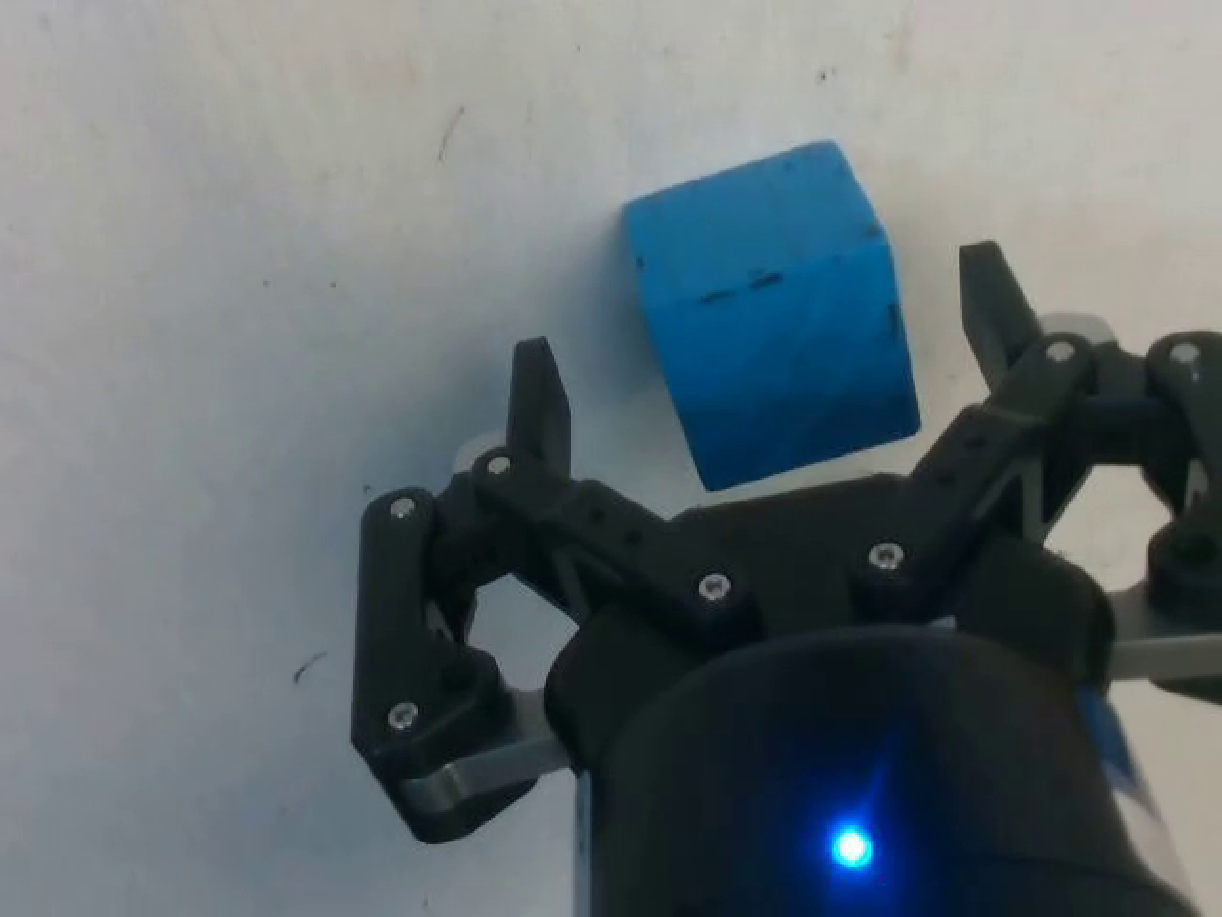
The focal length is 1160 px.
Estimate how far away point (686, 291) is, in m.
0.230
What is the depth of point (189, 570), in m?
0.324
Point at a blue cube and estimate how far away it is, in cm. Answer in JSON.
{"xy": [766, 276], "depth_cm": 22.5}
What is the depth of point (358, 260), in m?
0.268
